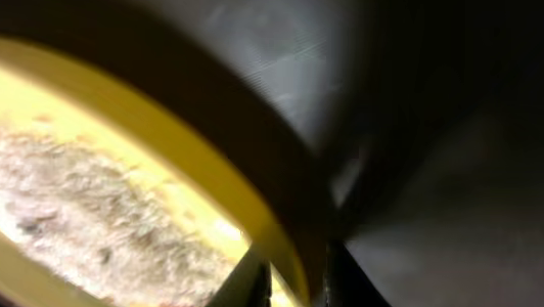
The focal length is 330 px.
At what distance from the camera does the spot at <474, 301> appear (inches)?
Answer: 4.0 inches
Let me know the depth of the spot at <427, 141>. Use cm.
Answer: 7.3 centimeters
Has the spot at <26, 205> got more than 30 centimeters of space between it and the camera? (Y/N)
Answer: N
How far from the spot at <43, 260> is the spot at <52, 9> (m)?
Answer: 0.127 meters
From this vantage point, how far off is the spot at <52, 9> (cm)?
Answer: 8.6 centimeters
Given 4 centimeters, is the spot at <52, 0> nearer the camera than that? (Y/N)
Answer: N
